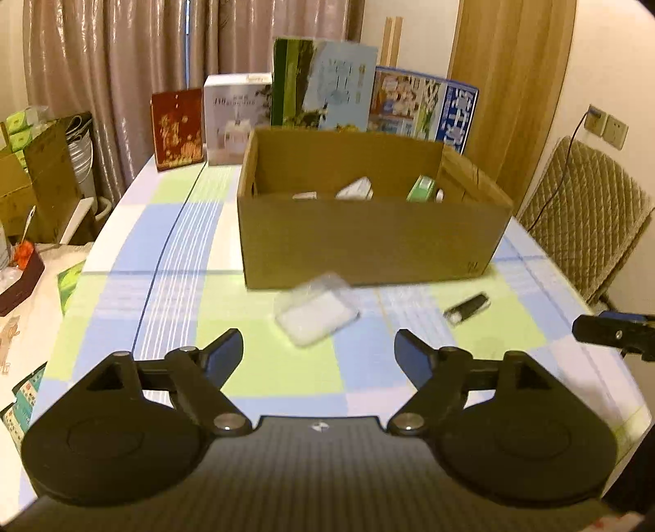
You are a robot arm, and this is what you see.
the point at (547, 347) vs the point at (531, 281), which is further away
Format: JSON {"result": "point at (531, 281)"}
Depth estimate for the point at (225, 32), please. (in centimetres) Format: JSON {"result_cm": 108.7}
Could you tell me how far apart the point at (315, 134) and the point at (547, 347) really are? (in centimetres) Format: JSON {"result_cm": 46.9}
Work out how far the point at (315, 134) is from the camera's viewpoint. (in centimetres) Format: JSON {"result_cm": 45.1}
Find the distance between the point at (270, 145) and the camera. (in centimetres) Format: JSON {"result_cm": 45.4}
Find the distance between the point at (142, 246) and the camera. (in centimetres) Format: JSON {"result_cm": 40.3}
In this picture, how far from the camera is the point at (400, 41)? (in centimetres) Format: JSON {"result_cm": 85.0}
